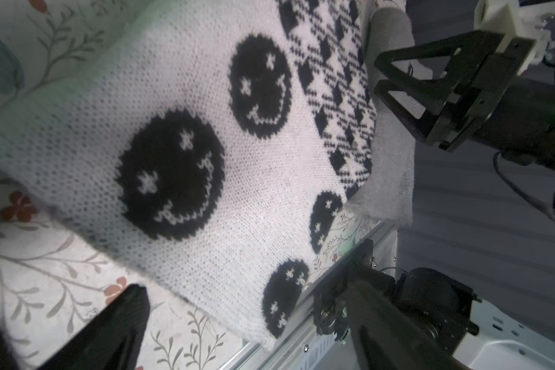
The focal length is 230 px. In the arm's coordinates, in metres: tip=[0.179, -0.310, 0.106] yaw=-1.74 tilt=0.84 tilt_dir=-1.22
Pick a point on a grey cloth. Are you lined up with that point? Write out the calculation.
Grey cloth: pixel (383, 200)
Spot straight below the gripper: (186, 254)
Gap right in the image ≈ 0.328 m
Gap up in the image ≈ -0.028 m, after correcting for the viewing angle (in raw pixels, the point is above the landing spot)
Image right, in the arm's axes = (cos(yaw), sin(yaw)) = (cos(-1.74), sin(-1.74)) = (-0.168, -0.986)
Image up, in the arm's axes = (-sin(yaw), cos(yaw)) = (0.986, -0.168)
Move = gap right × image right + gap up × image up = 0.328 × (-0.168, -0.986) + (-0.028) × (0.986, -0.168) = (-0.083, -0.319) m
New position = tip + move = (0.179, -0.310) + (-0.083, -0.319) = (0.096, -0.629) m
Length of the move = √((-0.083)² + (-0.319)²) = 0.330 m
Lined up (within 0.02 m)? 0.330 ≥ 0.02, so no
